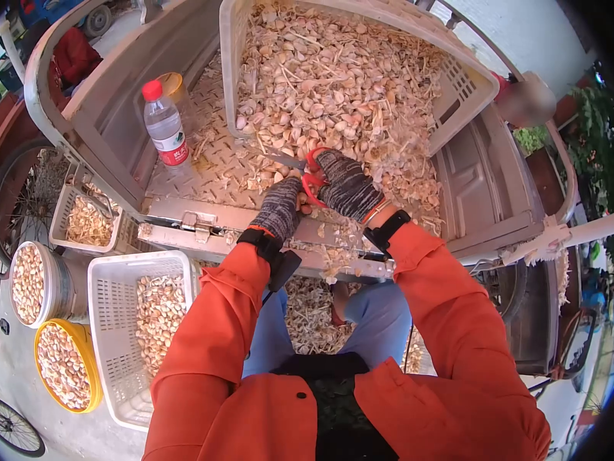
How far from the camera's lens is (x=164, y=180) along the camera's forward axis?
1.438 ft

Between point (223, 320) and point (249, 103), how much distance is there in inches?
17.27

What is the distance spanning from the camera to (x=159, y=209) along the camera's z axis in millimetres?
422

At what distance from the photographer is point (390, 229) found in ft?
1.097

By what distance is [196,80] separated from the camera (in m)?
0.532

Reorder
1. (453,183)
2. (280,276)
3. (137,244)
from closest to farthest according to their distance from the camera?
(280,276) → (453,183) → (137,244)

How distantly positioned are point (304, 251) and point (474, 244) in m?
0.422

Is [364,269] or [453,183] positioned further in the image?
[453,183]

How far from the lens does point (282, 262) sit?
0.358 m

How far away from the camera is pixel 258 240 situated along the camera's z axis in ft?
1.048

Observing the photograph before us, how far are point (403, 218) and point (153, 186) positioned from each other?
0.488 meters

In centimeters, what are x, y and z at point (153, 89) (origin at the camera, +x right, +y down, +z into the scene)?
(-22.3, -21.4, 25.0)

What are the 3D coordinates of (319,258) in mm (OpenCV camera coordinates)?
(26, 59, 494)

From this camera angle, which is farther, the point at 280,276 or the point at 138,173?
the point at 138,173

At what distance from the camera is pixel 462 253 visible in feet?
1.637

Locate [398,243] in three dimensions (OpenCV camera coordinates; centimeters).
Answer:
(13.4, 1.8, 32.6)

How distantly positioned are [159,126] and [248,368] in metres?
0.480

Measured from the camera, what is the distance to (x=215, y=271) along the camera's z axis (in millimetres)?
282

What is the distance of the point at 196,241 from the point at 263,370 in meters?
0.293

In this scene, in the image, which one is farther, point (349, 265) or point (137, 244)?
point (137, 244)

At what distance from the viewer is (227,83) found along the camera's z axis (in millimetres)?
342

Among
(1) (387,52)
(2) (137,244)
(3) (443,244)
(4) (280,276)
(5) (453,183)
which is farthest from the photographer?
(2) (137,244)

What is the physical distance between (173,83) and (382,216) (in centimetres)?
44.0
